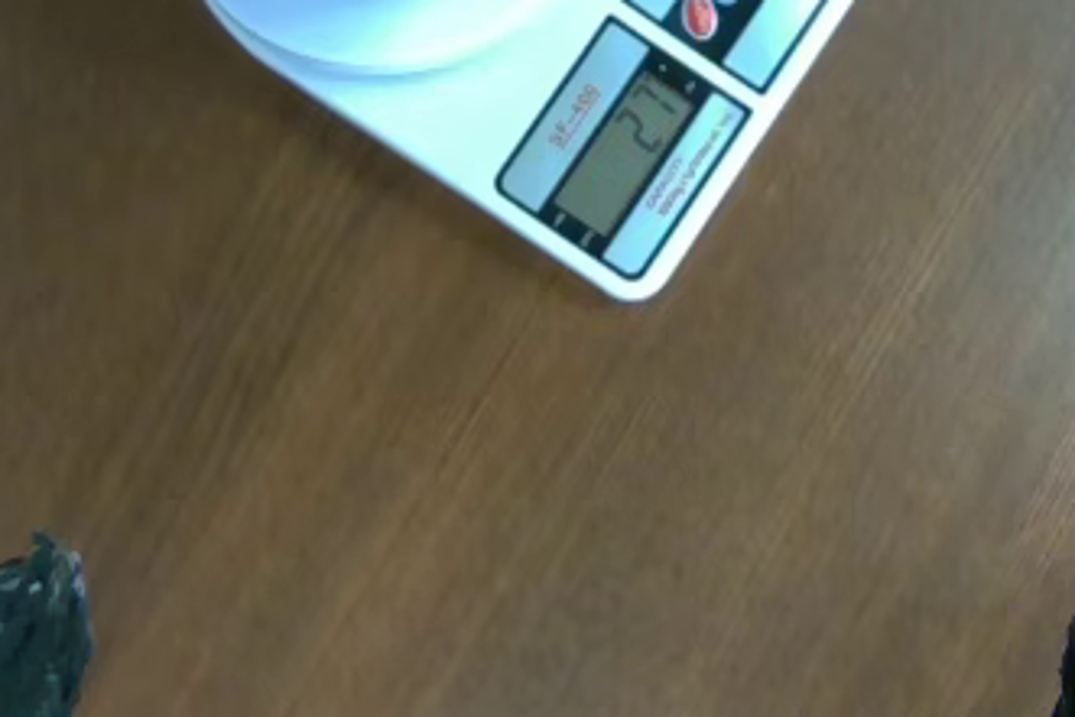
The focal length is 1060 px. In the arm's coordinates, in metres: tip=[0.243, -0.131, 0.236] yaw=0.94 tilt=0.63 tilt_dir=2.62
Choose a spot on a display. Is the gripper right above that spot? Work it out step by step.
Display: pixel (625, 157)
Where the gripper would land: (649, 489)
Offset right in the image ≈ -0.007 m
Offset up in the image ≈ 0.104 m
Image right, in the arm's axes = (cos(yaw), sin(yaw)) = (cos(0.94), sin(0.94)) = (0.590, 0.808)
Image up, in the arm's axes = (-sin(yaw), cos(yaw)) = (-0.808, 0.590)
Move = offset right · image right + offset up · image up = -0.007 · (0.590, 0.808) + 0.104 · (-0.808, 0.590) = (-0.088, 0.056) m
Goal = tip + move = (0.243, -0.131) + (-0.088, 0.056) = (0.155, -0.075) m
Distance to move = √((-0.088)² + 0.056²) = 0.104 m
Lined up (within 0.02 m)? 0.104 ≥ 0.02, so no
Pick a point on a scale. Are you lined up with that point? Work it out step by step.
Scale: pixel (573, 72)
Where the gripper would land: (649, 489)
Offset right in the image ≈ -0.024 m
Offset up in the image ≈ 0.131 m
Image right, in the arm's axes = (cos(yaw), sin(yaw)) = (cos(0.94), sin(0.94)) = (0.590, 0.808)
Image up, in the arm's axes = (-sin(yaw), cos(yaw)) = (-0.808, 0.590)
Move = offset right · image right + offset up · image up = -0.024 · (0.590, 0.808) + 0.131 · (-0.808, 0.590) = (-0.120, 0.058) m
Goal = tip + move = (0.243, -0.131) + (-0.120, 0.058) = (0.123, -0.073) m
Distance to move = √((-0.120)² + 0.058²) = 0.133 m
Lined up (within 0.02 m)? 0.133 ≥ 0.02, so no
